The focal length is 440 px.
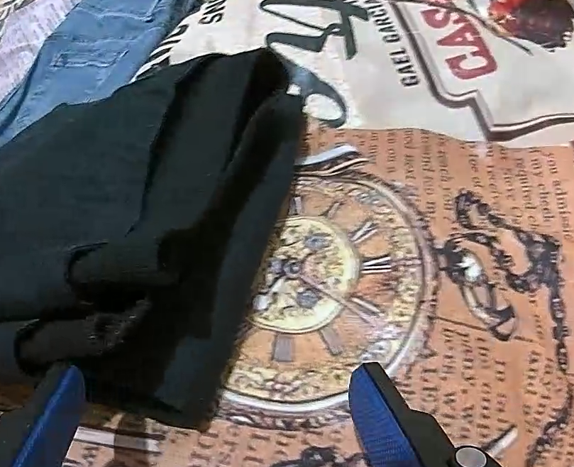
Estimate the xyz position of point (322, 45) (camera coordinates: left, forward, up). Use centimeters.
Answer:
(-2.9, 29.4, 13.5)

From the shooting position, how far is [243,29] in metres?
0.32

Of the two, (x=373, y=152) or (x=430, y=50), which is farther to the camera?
(x=430, y=50)

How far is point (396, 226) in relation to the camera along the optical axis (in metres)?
0.20

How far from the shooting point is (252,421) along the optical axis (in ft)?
0.44

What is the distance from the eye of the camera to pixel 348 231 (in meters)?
0.20

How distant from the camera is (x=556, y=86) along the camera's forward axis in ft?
0.91

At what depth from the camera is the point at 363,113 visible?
279 mm

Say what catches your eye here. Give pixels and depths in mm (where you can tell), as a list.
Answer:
- folded black pants (100,223)
- bed (547,287): 194 mm

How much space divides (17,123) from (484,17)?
0.48 meters

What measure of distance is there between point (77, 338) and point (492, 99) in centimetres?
28.1

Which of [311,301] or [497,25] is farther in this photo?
[497,25]

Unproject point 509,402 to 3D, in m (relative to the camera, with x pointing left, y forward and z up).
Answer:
(-0.090, 0.147, -0.063)

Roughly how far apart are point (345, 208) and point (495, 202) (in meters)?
0.10

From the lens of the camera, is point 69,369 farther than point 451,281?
No

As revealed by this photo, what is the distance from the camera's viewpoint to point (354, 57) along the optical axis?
0.948 feet

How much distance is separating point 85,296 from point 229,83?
0.13 m

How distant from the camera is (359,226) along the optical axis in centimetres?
19.9
